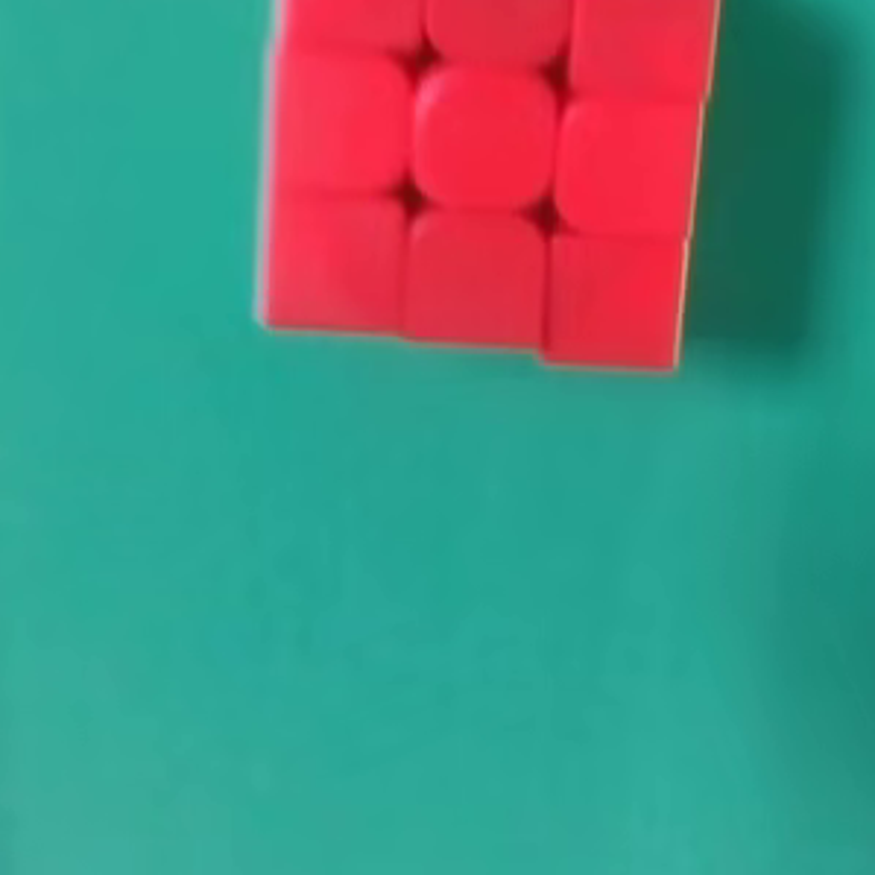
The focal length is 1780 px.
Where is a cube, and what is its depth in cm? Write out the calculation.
Pixel: (487, 136)
Opposite edges: (269, 104), (701, 138)
Apparent size = sqrt((701 - 269)^2 + (138 - 104)^2) = 433 px
Actual size ≈ 5.9 cm
Depth = focal length * actual size / apparent size = 1780 * 5.9 / 433 = 24.3 cm
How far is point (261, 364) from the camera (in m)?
0.308
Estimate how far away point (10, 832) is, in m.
0.322
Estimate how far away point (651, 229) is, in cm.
24.5
